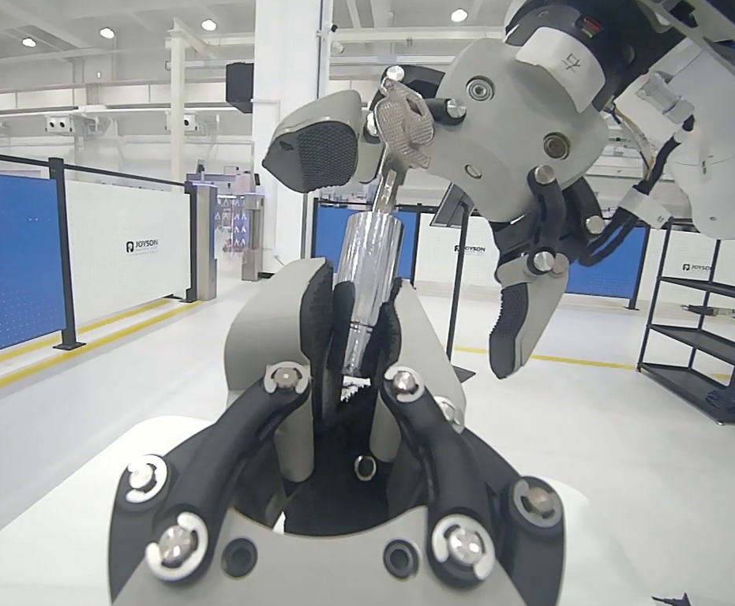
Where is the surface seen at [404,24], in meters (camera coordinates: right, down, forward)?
(0.536, -3.904, 5.166)

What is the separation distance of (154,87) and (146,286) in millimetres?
3539

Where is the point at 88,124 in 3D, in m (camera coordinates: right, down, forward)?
(-3.908, -2.524, 4.741)

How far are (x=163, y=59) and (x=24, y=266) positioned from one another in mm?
4331

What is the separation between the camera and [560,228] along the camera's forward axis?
0.156m

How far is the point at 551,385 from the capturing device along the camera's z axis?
2.498 meters

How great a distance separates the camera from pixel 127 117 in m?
4.794

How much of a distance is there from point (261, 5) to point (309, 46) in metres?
0.721

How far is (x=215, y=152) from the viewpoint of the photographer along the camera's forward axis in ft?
16.787

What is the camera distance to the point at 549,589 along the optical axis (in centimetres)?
6.2

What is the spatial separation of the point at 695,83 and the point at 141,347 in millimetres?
2895

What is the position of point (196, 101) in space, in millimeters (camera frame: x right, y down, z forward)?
(-2451, -2923, 5092)

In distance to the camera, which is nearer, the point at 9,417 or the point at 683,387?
the point at 9,417

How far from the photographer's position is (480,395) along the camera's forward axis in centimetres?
229.8

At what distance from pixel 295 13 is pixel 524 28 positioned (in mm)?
5014

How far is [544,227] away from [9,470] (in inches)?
71.29

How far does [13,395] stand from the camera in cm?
166.8

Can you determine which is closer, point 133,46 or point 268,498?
point 268,498

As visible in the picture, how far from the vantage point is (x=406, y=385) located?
0.090 m

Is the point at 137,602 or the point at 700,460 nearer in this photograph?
the point at 137,602

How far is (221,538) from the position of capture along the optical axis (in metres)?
0.062

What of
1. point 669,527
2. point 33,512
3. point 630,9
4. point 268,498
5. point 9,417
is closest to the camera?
point 268,498

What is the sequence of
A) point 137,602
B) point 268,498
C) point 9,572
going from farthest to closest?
1. point 9,572
2. point 268,498
3. point 137,602
